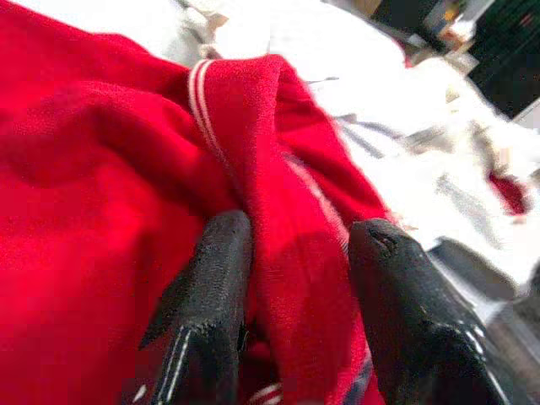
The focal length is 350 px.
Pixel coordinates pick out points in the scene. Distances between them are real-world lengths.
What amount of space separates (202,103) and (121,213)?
5.2cm

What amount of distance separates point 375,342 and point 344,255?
3.2 cm

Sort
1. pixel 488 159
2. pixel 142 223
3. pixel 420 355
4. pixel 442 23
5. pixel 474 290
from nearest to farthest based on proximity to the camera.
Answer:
pixel 420 355
pixel 142 223
pixel 474 290
pixel 488 159
pixel 442 23

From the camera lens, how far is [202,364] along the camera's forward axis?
0.194 ft

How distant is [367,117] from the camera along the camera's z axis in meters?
0.359

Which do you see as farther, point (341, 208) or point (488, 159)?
point (488, 159)

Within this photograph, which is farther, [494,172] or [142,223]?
[494,172]

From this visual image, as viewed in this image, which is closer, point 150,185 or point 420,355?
point 420,355

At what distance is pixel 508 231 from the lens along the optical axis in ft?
1.326

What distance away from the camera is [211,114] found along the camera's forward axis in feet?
0.433

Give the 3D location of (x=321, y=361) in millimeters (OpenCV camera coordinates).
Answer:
(13, 41, 88)

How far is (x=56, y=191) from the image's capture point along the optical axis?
12.3cm

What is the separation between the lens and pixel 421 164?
0.416 metres

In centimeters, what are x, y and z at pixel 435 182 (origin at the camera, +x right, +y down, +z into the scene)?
(19.5, -2.4, 40.7)

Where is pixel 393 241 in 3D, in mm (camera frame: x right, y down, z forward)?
(28, 9, 78)

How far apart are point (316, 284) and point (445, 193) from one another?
1.175 ft

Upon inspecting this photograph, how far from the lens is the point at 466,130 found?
0.487 meters

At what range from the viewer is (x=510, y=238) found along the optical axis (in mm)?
394

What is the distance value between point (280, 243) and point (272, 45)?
0.231 m

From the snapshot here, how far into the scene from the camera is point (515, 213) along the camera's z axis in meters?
0.487

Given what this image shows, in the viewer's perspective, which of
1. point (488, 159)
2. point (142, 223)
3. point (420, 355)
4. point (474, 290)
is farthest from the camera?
point (488, 159)

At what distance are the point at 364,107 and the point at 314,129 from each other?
8.74 inches

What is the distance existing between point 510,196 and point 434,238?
244 millimetres
